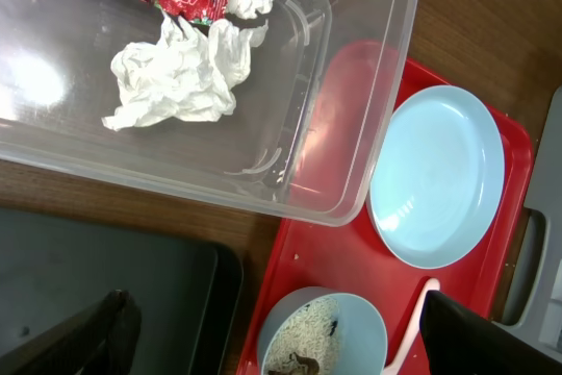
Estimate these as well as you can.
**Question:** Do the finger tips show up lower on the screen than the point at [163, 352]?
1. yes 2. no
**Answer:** 2

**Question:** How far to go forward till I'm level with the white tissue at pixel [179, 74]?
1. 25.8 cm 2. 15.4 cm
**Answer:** 2

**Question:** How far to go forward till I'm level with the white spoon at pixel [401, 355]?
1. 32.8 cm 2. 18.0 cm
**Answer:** 2

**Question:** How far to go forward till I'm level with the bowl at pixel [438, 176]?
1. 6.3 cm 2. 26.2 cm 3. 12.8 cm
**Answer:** 2

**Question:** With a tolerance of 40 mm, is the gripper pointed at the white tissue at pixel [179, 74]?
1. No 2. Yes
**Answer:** 1

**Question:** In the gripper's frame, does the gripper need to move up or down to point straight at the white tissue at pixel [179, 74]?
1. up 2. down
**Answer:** 1

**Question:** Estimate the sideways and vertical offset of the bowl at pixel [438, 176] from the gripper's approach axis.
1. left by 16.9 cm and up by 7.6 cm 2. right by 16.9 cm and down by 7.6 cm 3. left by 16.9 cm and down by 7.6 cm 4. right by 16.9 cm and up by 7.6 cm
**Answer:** 2

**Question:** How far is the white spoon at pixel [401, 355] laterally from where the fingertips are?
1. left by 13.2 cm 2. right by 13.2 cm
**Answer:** 2

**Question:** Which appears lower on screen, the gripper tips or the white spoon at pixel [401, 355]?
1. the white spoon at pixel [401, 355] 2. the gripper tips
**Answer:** 1

